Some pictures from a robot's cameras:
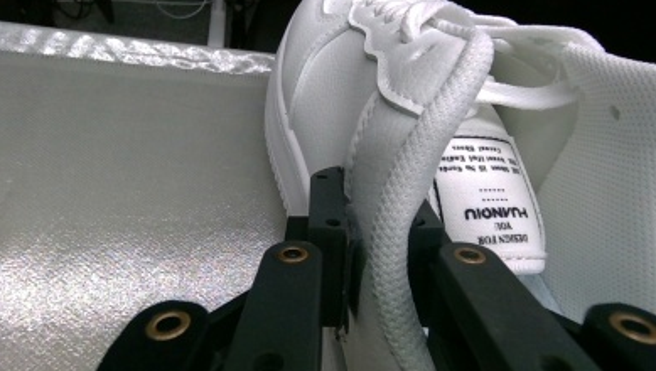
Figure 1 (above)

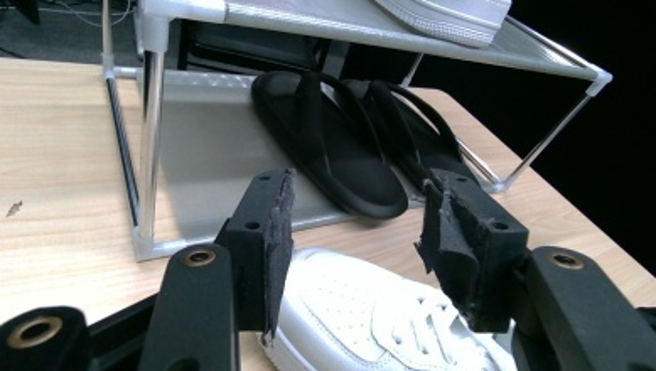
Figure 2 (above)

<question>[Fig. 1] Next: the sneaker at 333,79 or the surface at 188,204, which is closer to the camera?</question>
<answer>The sneaker at 333,79</answer>
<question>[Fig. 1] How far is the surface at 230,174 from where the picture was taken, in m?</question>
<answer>About 0.184 m</answer>
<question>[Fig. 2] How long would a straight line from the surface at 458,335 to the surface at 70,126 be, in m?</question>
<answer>About 0.380 m</answer>
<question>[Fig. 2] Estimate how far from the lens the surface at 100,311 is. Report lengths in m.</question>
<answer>About 0.239 m</answer>
